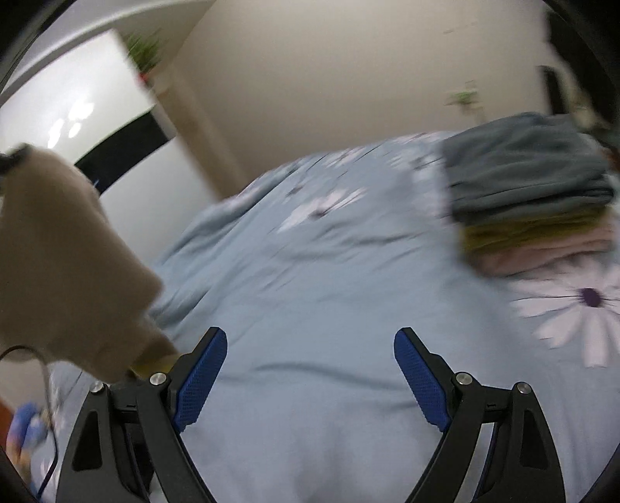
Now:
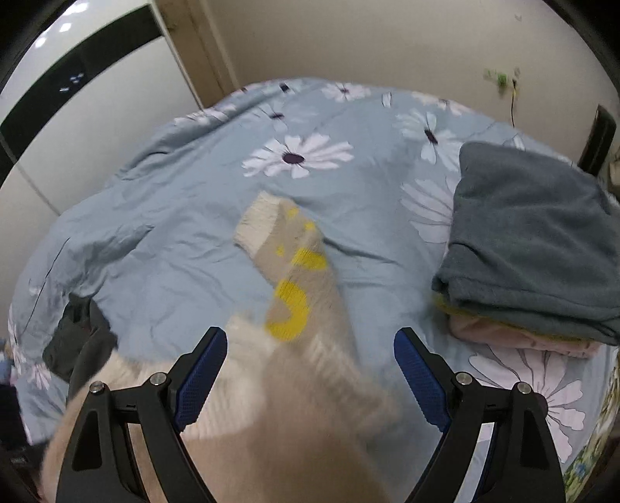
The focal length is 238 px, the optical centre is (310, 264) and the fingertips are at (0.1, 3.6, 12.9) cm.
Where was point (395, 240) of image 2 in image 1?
[417, 224]
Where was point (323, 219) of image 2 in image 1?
[360, 228]
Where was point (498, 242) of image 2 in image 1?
[478, 174]
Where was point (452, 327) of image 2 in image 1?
[486, 269]
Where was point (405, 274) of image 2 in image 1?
[434, 237]
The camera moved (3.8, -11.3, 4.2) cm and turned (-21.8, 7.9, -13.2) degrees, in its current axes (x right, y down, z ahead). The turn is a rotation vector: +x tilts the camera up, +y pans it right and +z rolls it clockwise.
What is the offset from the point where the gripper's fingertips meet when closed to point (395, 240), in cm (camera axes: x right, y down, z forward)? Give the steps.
Match in image 1: (417, 224)
Lens distortion: small
Corrected for the turn = (417, 224) rotated by (21.8, -7.9, 13.2) degrees = (408, 151)
Shift in y = 151 − 240 = -89 px
Pixels from centre = 151 − 264 = -113 px
Depth = (focal length × move down − pixels from centre × move ahead) ÷ shift = (238 × (-11.3) − (-113) × 4.2) ÷ (-89) = (-2689.4 − (-474.6)) ÷ (-89) = -2214.8 ÷ (-89) = 24.9 cm
Right of the camera ≈ 9.3 cm
Down from the camera ≈ -2.6 cm
Offset = (right, down, depth) − fingertips = (9.3, -2.6, 24.9) − (0.1, 3.6, 12.9) = (9.2, -6.2, 12.0) cm
Between the fingers? no
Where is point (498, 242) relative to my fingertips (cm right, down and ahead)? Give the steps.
Match in image 1: (478, 174)
Lens distortion: too large to triangulate
Depth ≈ 13.9 cm
Right of the camera ≈ 14.5 cm
Down from the camera ≈ -1.7 cm
Offset = (right, down, depth) − fingertips = (14.5, -1.7, 13.9) − (0.1, 3.6, 12.9) = (14.4, -5.3, 1.0) cm
Between the fingers? no
